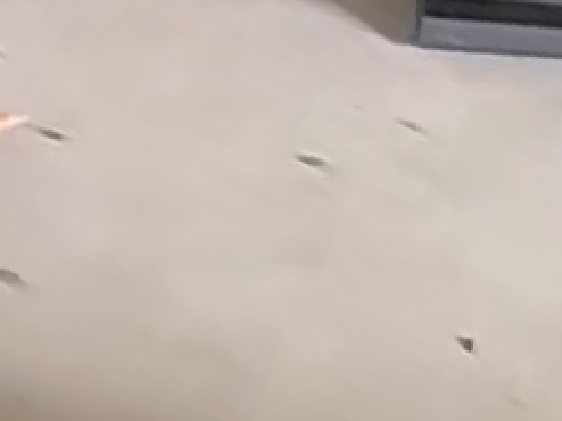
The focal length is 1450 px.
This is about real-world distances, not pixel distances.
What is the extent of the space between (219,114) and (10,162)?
13.0cm

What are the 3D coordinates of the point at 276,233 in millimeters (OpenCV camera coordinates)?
(-2, 13, 829)

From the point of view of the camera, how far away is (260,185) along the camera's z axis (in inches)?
33.80

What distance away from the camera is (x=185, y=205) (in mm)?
839

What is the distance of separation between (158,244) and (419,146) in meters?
0.184

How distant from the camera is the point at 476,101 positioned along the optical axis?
3.051 feet

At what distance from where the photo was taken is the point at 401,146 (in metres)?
0.891

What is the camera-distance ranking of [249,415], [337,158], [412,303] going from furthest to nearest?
[337,158]
[412,303]
[249,415]

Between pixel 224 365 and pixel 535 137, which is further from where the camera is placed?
pixel 535 137

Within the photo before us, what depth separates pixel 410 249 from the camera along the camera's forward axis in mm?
821

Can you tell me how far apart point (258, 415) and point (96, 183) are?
0.211m

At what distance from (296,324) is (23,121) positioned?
239 mm

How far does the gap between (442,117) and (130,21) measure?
0.238m

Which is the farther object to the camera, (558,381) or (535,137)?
(535,137)

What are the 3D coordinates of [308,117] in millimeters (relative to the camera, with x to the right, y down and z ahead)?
(17, -58, 906)

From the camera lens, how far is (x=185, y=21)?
101.6 centimetres

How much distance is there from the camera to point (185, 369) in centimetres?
72.7

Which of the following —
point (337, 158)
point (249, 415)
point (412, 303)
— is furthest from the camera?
point (337, 158)

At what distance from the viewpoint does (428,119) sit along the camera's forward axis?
35.89 inches

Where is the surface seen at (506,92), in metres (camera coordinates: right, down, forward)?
(0.149, -0.078, 0.949)

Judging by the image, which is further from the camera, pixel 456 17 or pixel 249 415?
pixel 456 17

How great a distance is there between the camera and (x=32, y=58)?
37.90 inches

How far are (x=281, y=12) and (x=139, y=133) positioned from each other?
0.610 feet
